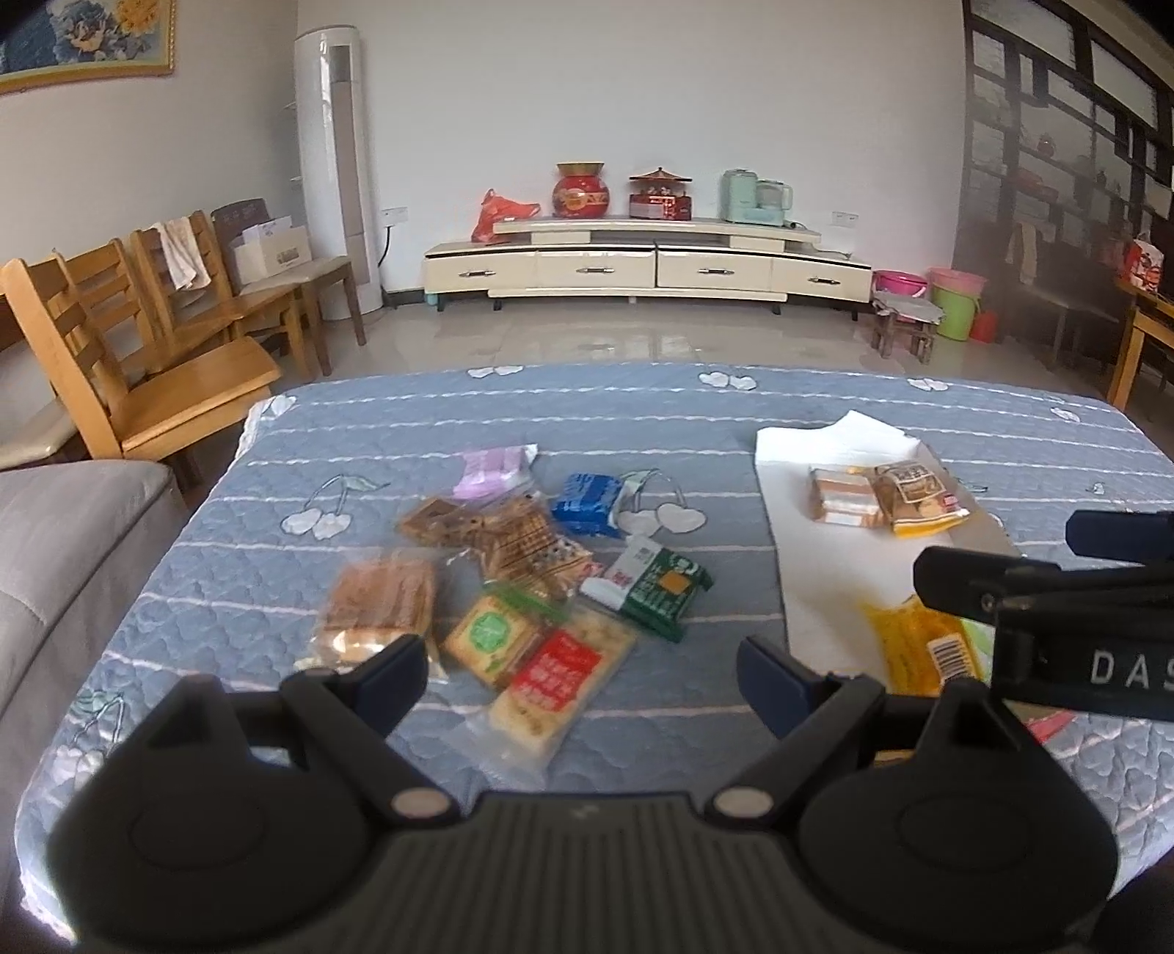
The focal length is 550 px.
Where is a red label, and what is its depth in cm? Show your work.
Position in the image: (552, 680)
Edges: (532, 657), (579, 688)
Apparent size = √((579 - 532)² + (688 - 657)²) = 56 px
True size ≈ 2.7 cm
Distance from the camera = focal length · true size / apparent size = 550 · 2.7 / 56 = 26.5 cm
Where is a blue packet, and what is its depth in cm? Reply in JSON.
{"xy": [585, 505], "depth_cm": 35.6}
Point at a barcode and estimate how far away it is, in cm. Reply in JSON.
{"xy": [952, 660], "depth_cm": 22.0}
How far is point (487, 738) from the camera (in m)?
0.237
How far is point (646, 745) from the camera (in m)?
0.237
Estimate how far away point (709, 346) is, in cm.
200.5
